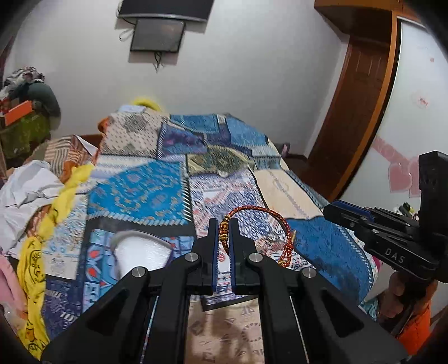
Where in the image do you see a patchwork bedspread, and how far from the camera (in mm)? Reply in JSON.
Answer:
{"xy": [146, 193], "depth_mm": 344}

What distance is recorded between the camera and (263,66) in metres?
1.37

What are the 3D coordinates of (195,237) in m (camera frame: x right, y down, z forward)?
(-0.053, 0.102, 0.295)

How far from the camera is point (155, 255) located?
0.22m

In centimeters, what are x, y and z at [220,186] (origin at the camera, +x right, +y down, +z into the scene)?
(-0.9, 1.4, 41.1)

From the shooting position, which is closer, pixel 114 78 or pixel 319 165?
pixel 114 78

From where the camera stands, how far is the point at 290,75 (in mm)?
1496

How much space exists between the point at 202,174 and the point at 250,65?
1.41 metres

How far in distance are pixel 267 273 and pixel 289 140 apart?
2.25 metres

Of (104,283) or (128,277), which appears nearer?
(128,277)

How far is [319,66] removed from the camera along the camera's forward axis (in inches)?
58.31

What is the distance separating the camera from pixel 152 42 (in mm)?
904

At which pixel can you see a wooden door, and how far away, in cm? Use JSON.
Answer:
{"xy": [355, 98], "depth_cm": 137.7}

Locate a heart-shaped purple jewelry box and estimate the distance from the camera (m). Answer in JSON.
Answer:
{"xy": [140, 252], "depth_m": 0.220}

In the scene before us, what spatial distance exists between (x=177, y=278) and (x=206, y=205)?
29.8cm

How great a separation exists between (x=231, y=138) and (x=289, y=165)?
5.067 feet

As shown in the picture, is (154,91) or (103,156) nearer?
(103,156)

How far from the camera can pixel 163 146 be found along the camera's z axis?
63.6 cm

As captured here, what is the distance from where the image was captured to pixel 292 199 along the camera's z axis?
16.96 inches

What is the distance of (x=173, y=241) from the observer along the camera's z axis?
27.7cm

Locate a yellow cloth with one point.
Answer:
(30, 260)
